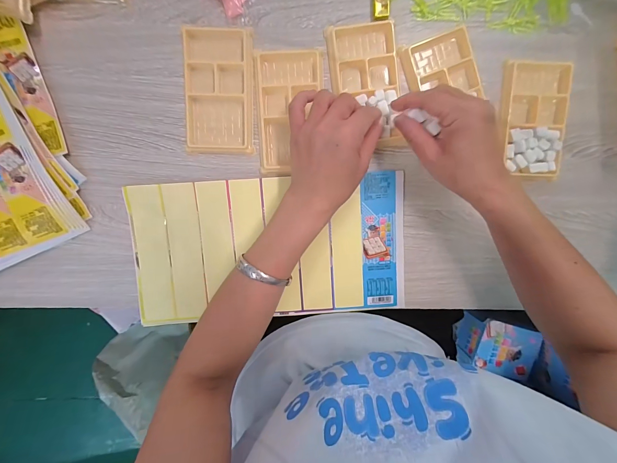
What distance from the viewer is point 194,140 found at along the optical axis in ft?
1.126

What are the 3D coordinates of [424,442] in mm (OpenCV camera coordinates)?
(86, 155, 214)

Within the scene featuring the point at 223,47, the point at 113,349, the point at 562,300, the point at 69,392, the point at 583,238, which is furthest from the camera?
the point at 69,392

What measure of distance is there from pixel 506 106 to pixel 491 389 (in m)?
0.309

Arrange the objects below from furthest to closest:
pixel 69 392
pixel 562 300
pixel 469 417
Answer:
pixel 69 392, pixel 562 300, pixel 469 417

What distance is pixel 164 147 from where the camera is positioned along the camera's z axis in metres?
0.349

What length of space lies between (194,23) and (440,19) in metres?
0.282

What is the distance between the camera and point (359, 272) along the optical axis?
367 millimetres

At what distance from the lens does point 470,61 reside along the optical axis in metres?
0.331

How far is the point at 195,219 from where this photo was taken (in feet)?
1.174

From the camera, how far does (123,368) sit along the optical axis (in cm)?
97.2

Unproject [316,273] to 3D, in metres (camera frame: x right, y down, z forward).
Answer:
(0.010, 0.053, 0.368)

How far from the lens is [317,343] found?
34.5 centimetres

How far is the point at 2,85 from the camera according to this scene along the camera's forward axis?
327mm

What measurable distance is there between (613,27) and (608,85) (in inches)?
2.60

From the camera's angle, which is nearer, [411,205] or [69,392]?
[411,205]

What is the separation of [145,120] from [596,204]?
0.564 meters

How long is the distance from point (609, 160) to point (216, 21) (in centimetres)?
50.2

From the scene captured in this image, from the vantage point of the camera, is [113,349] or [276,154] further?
[113,349]

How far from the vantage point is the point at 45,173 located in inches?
13.14

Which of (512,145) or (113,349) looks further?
(113,349)

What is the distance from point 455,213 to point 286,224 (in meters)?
0.219

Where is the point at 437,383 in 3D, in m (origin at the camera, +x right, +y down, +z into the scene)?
(0.103, 0.121, 0.231)
